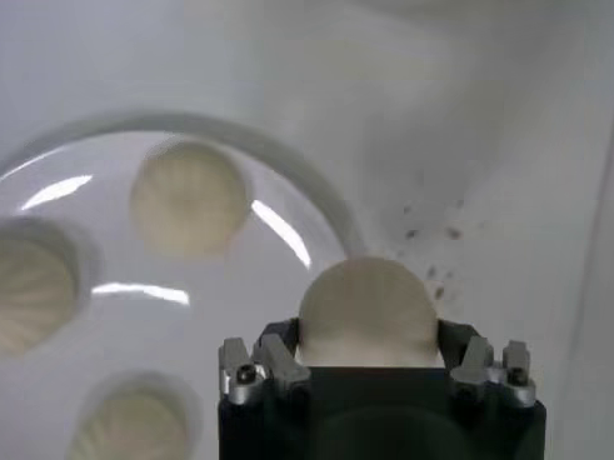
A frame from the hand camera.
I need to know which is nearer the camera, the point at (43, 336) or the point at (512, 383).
the point at (512, 383)
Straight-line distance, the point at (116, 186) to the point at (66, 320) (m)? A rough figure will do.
around 0.10 metres
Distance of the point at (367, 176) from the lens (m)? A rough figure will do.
around 0.36 metres
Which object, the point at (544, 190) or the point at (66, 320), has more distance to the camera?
the point at (544, 190)
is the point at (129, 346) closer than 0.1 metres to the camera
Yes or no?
no
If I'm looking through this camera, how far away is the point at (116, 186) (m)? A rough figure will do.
around 0.32 metres
